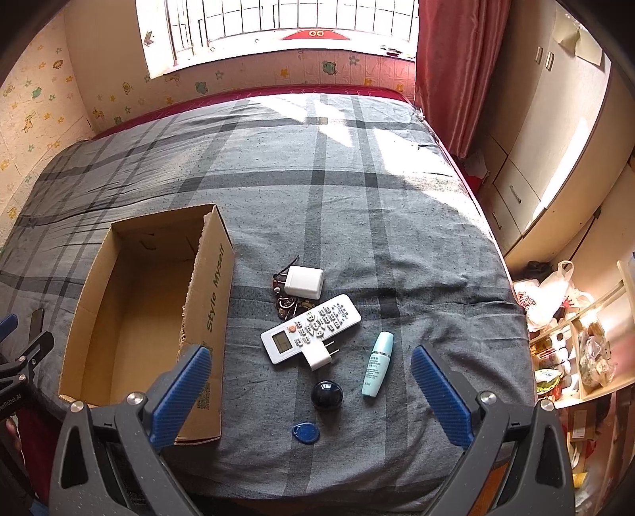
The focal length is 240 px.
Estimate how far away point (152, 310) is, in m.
0.345
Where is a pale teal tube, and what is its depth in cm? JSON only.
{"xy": [377, 364], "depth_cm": 28.5}
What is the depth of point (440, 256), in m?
0.389
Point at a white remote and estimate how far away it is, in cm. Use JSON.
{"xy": [311, 328], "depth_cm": 32.2}
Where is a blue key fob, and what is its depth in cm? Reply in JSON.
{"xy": [305, 432], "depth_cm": 25.5}
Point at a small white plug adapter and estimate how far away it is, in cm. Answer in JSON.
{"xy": [321, 357], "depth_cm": 29.4}
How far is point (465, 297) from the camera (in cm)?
34.2
